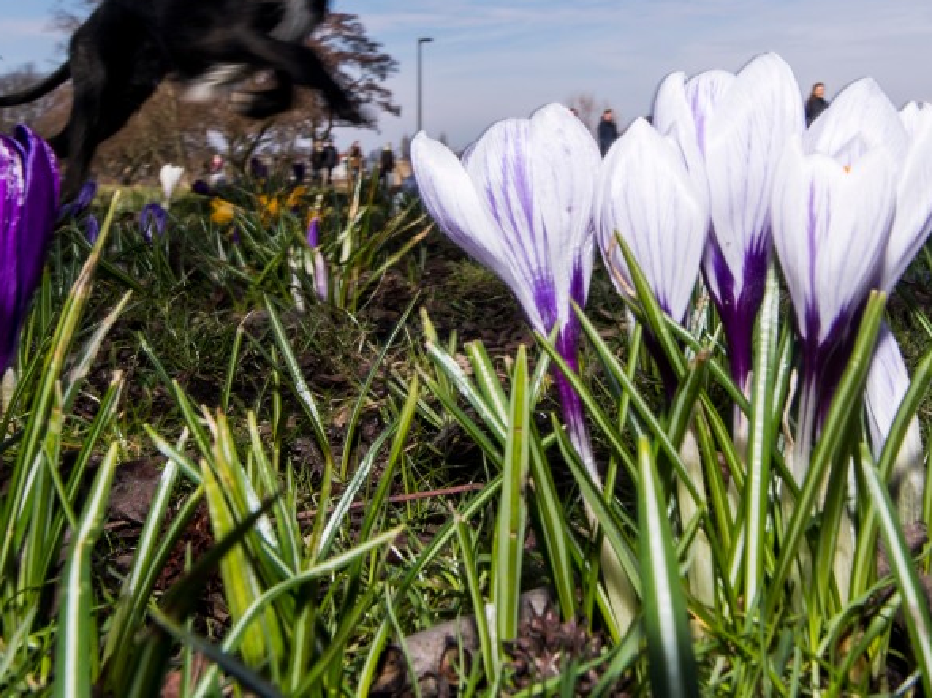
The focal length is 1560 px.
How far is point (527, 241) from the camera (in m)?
0.33
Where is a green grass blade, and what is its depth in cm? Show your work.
Position in the image: (511, 507)
Endpoints: (505, 640), (524, 349)
Span in pixels = √((524 - 505)² + (640 - 349)²) = 292 px
Actual span ≈ 5.9 cm
Depth = focal length × actual span / span in pixels = 1560 × 5.9 / 292 = 31.5 cm
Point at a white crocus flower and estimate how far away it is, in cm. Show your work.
Position in the image: (907, 233)
Endpoints: (875, 81), (904, 505)
Span in pixels = √((904 - 875)² + (505 - 81)²) = 425 px
Actual span ≈ 8.2 cm
Depth = focal length × actual span / span in pixels = 1560 × 8.2 / 425 = 30.1 cm
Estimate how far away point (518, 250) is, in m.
0.33
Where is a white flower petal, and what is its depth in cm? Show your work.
Position in the image: (829, 233)
Endpoints: (818, 344), (831, 110)
Span in pixels = √((831 - 818)² + (344 - 110)²) = 234 px
Actual span ≈ 4.4 cm
Depth = focal length × actual span / span in pixels = 1560 × 4.4 / 234 = 29.3 cm
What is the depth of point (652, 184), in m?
0.31
